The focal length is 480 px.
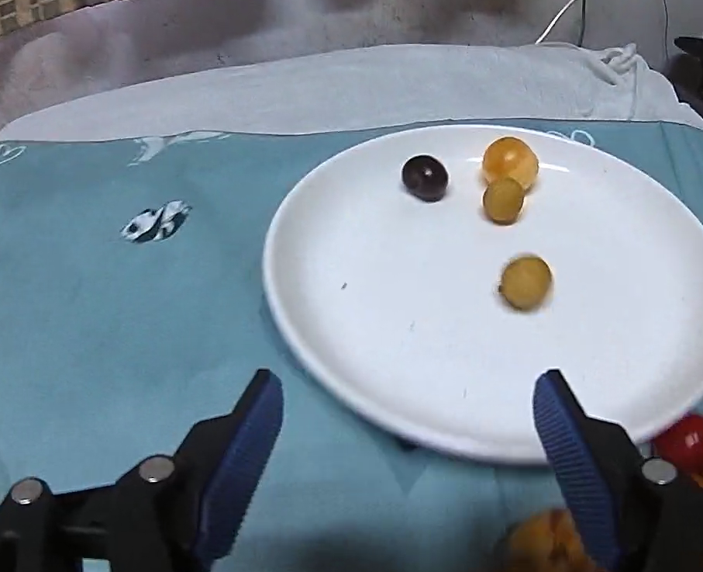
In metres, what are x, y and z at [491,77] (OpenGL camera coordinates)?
(0.148, 0.226, -0.465)

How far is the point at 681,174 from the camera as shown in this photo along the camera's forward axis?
29.7 cm

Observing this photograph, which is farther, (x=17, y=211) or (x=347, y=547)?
(x=17, y=211)

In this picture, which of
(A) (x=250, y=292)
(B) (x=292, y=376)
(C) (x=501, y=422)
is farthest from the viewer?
(A) (x=250, y=292)

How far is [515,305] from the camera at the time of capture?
0.236m

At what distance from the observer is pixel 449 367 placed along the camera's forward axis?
0.217 meters

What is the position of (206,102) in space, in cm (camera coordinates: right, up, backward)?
(-16.1, 19.4, -47.2)

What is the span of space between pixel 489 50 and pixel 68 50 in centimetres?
91.5

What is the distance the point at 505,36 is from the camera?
0.964 meters

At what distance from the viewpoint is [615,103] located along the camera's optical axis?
389mm

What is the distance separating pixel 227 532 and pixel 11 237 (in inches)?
14.12

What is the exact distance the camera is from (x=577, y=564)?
12.8 centimetres

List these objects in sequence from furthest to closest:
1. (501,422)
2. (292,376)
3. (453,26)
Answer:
(453,26) > (292,376) > (501,422)

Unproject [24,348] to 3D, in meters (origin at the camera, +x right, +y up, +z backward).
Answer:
(-0.201, -0.041, -0.239)

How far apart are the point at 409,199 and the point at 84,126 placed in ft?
1.328

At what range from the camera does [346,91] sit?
462mm

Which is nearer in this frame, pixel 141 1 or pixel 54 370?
pixel 54 370

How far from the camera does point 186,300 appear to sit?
0.854 ft

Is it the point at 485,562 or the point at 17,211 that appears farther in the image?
the point at 17,211

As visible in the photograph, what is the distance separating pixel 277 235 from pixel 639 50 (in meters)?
1.232

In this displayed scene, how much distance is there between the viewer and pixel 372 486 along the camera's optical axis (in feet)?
0.599

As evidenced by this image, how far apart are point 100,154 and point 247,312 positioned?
0.280 metres

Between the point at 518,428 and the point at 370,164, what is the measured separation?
0.652 ft
